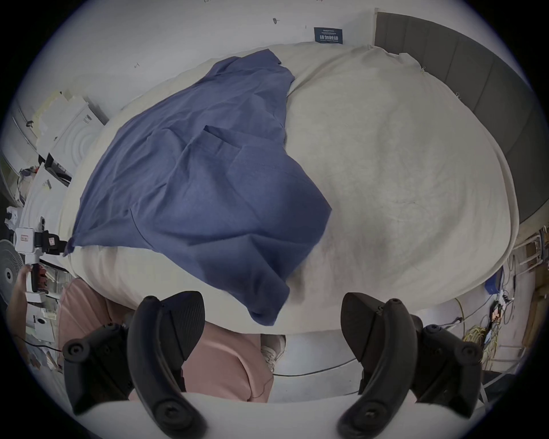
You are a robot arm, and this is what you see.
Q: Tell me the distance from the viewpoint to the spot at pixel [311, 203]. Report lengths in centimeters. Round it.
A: 15 cm
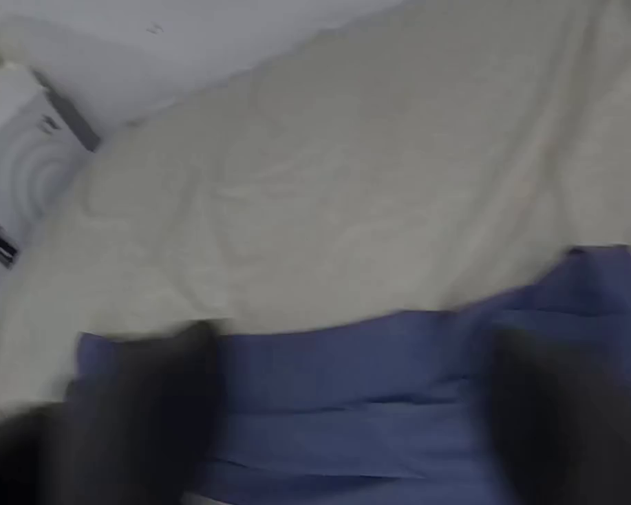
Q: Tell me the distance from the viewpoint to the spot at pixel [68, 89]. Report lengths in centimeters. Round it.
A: 142 cm
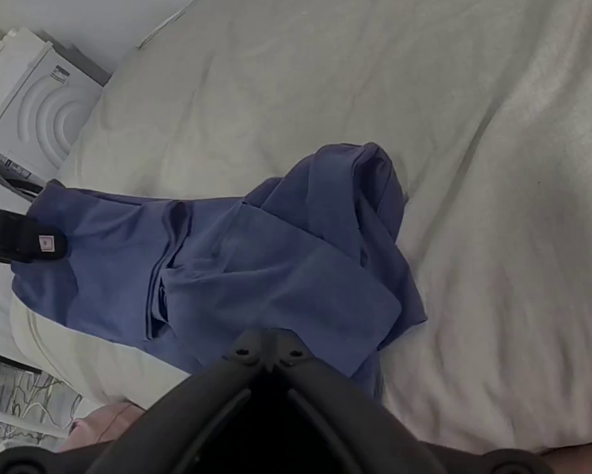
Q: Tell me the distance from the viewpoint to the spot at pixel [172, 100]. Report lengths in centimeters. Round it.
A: 59 cm
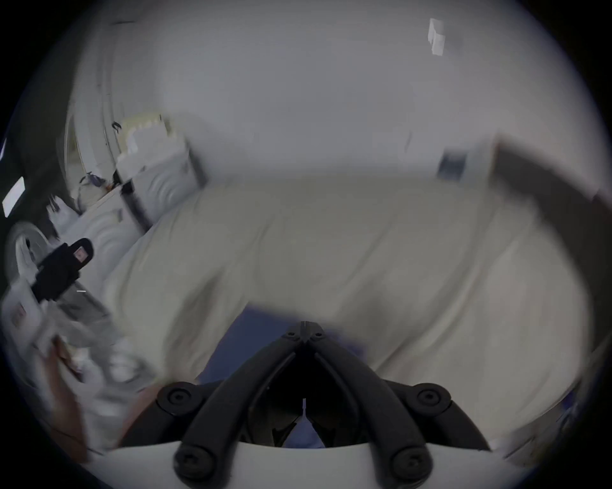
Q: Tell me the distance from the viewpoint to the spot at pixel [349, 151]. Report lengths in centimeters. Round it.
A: 92 cm
